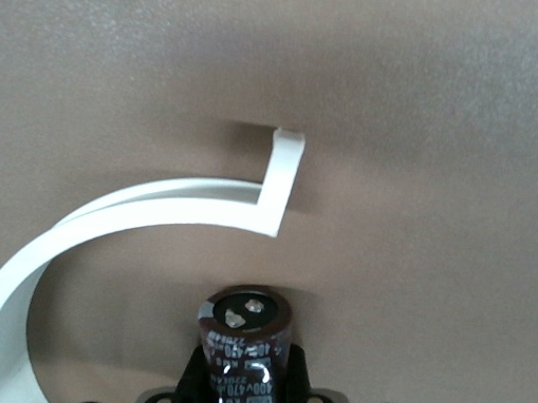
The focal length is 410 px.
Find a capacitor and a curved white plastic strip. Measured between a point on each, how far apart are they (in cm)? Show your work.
Capacitor: pixel (245, 321), depth ≈ 12.7 cm
Curved white plastic strip: pixel (6, 398), depth ≈ 14.8 cm
Gap across the image ≈ 9.4 cm
Depth gap = 14.8 − 12.7 = 2.1 cm
Distance = √(gap across the image² + depth gap²) = √(9.4² + 2.1²) = 9.6 cm
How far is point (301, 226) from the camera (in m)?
0.136
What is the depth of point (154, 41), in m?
0.113
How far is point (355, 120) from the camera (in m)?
0.121
